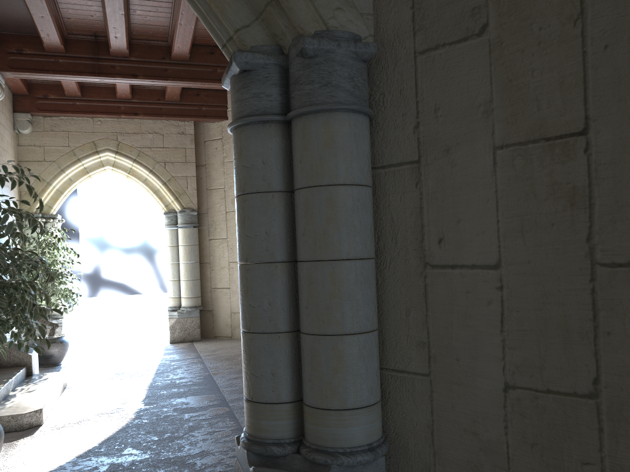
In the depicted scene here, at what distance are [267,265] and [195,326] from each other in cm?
570

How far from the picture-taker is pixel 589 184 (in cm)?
138

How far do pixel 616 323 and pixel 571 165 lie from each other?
414 mm

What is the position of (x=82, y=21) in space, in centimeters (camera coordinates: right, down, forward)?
(-216, -222, 505)

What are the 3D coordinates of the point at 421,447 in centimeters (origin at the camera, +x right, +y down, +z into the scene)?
(34, 60, 176)

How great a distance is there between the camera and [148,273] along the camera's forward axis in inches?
349

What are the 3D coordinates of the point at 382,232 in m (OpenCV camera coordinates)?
(0.23, -0.10, 1.84)

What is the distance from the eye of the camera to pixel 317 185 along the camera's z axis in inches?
66.5

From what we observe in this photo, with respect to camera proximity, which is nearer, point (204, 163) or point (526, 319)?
point (526, 319)

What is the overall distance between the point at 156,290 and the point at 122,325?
3.86 feet

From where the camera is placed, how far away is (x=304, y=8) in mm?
1674

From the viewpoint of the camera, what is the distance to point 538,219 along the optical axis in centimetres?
147

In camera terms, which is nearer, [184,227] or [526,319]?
[526,319]

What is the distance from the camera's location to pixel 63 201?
22.9 feet

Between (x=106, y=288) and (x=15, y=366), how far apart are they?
3.97m

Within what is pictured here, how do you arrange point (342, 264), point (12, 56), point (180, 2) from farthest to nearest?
point (12, 56), point (180, 2), point (342, 264)

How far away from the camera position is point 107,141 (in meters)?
6.94

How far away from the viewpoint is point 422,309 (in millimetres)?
1738

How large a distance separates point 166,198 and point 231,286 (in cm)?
146

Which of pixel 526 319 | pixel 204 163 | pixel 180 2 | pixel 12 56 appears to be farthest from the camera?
pixel 204 163

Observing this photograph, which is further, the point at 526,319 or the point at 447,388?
the point at 447,388

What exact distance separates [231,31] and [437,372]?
50.5 inches

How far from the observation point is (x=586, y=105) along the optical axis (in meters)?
1.38
